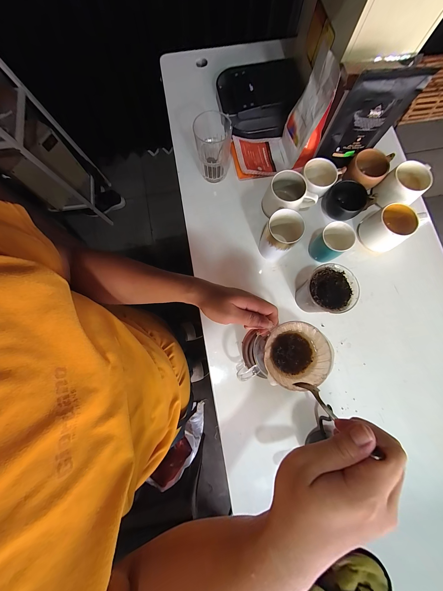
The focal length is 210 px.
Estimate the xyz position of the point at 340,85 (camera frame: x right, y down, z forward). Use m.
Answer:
(0.223, -0.392, 0.387)

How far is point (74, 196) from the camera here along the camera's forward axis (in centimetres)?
122.9

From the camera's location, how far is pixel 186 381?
43.9 centimetres

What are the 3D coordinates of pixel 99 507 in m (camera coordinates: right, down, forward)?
(-0.111, 0.194, 0.189)

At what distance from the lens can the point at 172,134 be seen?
1.887 feet

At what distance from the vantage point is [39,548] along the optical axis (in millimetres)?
142

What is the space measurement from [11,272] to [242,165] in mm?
503

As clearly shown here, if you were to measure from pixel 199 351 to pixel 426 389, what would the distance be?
1054mm

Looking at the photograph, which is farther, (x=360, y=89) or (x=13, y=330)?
(x=360, y=89)

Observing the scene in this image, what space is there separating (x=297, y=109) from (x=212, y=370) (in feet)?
2.01

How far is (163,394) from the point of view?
0.32 meters

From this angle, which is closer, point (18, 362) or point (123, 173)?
point (18, 362)

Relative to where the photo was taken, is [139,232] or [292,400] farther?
[139,232]

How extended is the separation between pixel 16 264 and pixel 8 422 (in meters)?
0.13

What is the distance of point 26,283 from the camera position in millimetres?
179

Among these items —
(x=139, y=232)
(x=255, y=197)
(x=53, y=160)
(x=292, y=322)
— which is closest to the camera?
(x=292, y=322)

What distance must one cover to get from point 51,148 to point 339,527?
160.9cm

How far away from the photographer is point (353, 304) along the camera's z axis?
370mm

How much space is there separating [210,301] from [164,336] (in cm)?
18.5

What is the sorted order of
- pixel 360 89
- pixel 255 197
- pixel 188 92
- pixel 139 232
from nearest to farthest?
1. pixel 360 89
2. pixel 255 197
3. pixel 188 92
4. pixel 139 232

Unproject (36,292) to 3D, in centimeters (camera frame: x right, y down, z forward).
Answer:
(-16.5, -0.3, 18.5)

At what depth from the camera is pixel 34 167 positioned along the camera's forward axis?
101.3 cm

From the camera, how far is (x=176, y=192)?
5.054 feet
